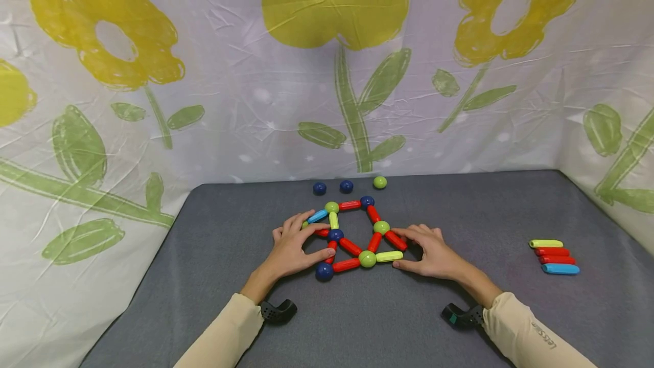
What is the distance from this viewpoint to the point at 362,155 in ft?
2.088

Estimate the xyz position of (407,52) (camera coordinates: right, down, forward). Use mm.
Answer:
(127, -259, 437)

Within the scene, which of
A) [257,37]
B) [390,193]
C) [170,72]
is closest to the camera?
[257,37]

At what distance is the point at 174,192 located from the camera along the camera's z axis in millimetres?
627

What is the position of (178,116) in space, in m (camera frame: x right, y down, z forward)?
(-0.328, -0.157, 0.518)

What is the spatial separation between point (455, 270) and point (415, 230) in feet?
0.353

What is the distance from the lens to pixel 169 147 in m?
0.567

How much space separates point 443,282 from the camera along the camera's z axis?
0.457m

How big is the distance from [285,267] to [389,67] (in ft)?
1.458

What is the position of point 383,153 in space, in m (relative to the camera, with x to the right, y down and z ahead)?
(0.124, -0.087, 0.629)

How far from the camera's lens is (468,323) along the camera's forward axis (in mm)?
381

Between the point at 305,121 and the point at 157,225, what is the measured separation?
415 millimetres

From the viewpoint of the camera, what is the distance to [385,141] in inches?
23.39

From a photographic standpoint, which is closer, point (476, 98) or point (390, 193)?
point (476, 98)

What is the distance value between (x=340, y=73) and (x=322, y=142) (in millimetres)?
183

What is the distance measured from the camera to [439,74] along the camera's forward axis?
0.464m

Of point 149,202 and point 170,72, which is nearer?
point 170,72

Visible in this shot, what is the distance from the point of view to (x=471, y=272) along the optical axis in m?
0.410

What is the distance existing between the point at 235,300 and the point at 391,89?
0.508 meters

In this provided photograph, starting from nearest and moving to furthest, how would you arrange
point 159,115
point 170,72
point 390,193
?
point 170,72 < point 159,115 < point 390,193

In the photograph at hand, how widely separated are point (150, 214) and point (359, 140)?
504mm

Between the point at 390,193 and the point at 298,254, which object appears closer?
the point at 298,254

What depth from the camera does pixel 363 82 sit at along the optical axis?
46.3 cm
